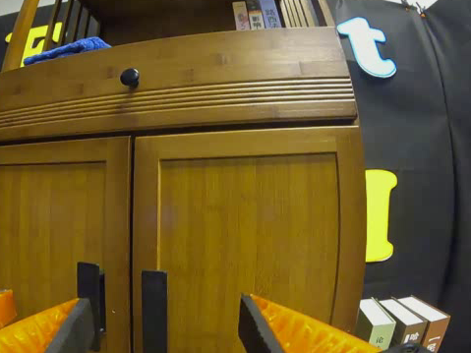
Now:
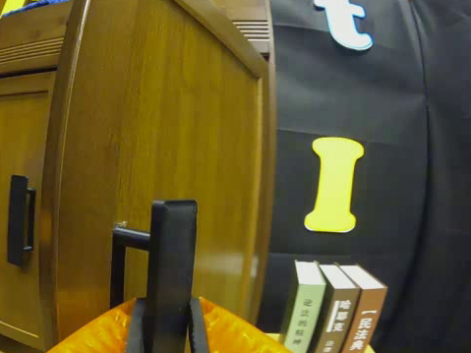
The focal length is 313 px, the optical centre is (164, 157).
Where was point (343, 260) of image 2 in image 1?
[390, 288]
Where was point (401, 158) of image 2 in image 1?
[431, 183]
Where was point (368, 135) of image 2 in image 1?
[399, 163]
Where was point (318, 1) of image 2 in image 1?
[341, 28]
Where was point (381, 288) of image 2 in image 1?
[444, 318]
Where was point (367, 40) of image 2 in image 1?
[391, 66]
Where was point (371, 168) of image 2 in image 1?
[404, 196]
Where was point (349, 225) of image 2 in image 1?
[388, 253]
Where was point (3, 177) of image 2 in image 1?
[61, 260]
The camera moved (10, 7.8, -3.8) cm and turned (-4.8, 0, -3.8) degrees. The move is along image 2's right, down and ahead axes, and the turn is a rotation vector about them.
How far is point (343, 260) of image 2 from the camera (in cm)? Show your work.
Same point in image 1: (390, 288)
Lens distortion: too large to triangulate
Depth ≈ 76.4 cm
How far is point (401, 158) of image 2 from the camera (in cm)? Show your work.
Same point in image 1: (431, 183)
Lens distortion: too large to triangulate
Depth ≈ 74.1 cm
